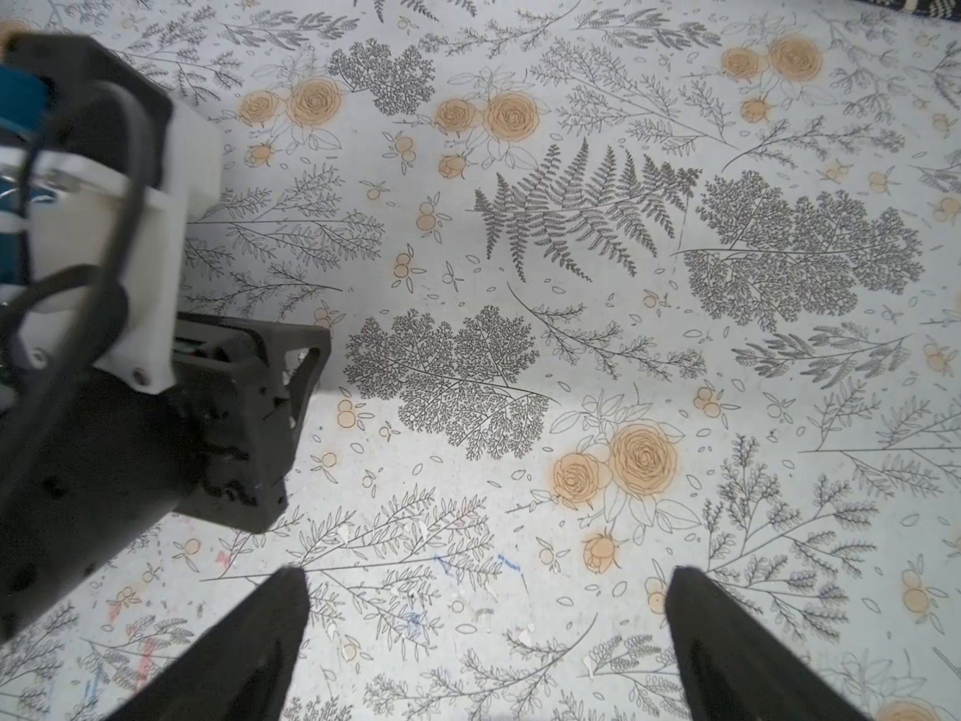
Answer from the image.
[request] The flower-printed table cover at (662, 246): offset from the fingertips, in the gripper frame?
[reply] Right: 11.4 cm, up: 3.2 cm and forward: 20.9 cm.
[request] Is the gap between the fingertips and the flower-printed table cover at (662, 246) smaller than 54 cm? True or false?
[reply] True.
